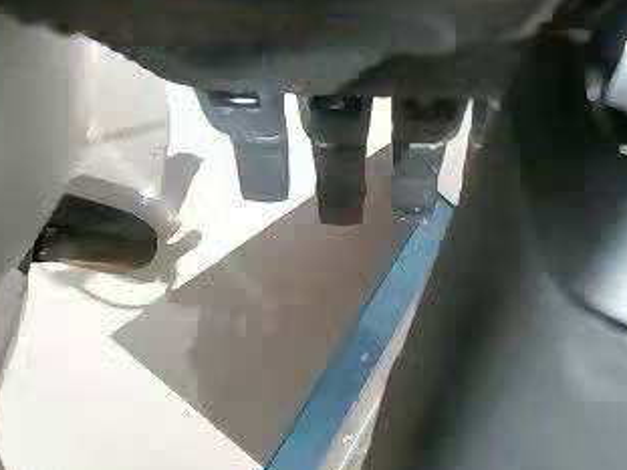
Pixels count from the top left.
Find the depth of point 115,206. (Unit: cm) 75.5
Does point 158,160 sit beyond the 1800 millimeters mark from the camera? No
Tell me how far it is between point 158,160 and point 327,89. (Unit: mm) 708
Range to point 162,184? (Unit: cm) 76.4
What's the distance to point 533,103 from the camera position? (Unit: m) 0.052
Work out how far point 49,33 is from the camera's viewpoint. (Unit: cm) 10.5
